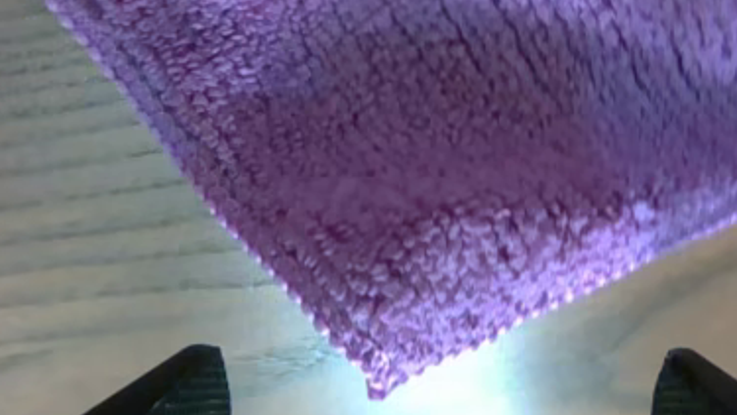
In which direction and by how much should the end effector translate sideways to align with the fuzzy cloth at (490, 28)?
0.9 centimeters to the right
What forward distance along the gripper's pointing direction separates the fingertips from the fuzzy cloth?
2.5 centimeters
